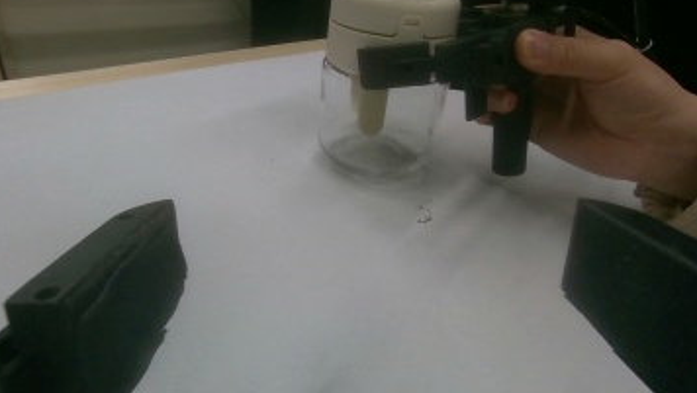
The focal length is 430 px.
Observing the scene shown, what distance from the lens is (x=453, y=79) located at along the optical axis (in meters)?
0.237

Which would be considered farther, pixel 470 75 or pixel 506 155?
pixel 506 155

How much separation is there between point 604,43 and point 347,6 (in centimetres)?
13.9

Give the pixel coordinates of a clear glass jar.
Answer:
[376,135]

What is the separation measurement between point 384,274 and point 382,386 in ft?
0.208

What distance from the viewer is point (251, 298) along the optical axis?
0.635ft

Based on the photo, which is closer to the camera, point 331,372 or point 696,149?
point 331,372

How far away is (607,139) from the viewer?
26.7 centimetres

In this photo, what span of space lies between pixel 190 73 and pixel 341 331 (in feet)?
1.079

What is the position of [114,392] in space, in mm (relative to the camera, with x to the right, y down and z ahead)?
(-36, 30, 64)

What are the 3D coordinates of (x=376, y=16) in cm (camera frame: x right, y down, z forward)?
(1.5, -9.9, 23.3)

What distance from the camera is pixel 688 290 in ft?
0.224

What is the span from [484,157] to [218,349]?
26.6 cm

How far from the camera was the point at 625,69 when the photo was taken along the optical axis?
0.230 meters

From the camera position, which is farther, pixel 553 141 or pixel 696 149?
pixel 553 141

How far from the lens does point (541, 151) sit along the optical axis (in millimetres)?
382

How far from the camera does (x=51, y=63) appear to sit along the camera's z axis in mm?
1303

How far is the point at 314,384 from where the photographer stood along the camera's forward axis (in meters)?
0.164
